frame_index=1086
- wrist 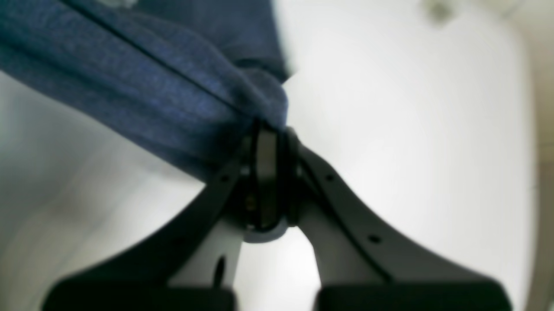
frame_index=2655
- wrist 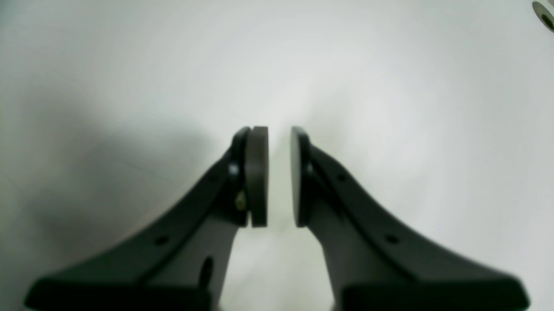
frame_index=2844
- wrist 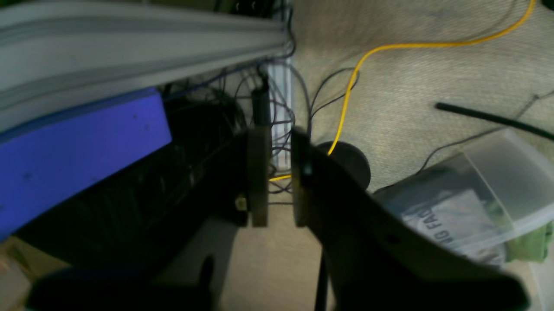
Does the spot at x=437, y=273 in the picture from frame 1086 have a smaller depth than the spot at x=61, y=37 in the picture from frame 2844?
Yes.

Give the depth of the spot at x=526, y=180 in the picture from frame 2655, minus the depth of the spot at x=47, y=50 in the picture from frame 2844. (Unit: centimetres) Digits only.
15.0

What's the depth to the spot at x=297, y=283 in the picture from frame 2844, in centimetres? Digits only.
107.9

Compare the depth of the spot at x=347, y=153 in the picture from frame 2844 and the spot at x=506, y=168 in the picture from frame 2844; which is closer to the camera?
spot at x=506, y=168 in the picture from frame 2844

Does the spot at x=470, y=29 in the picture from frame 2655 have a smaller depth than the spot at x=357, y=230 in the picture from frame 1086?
No.

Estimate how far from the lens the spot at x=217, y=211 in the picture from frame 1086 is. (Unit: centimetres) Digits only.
6.9

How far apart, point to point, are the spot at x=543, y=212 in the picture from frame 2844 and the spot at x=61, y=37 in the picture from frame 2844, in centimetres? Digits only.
62.7

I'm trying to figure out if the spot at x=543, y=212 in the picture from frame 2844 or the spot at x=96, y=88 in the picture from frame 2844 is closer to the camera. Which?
spot at x=96, y=88 in the picture from frame 2844

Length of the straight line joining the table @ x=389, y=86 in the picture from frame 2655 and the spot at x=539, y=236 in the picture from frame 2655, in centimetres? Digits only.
23.2

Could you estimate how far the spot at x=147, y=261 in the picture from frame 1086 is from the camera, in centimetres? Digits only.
5.2

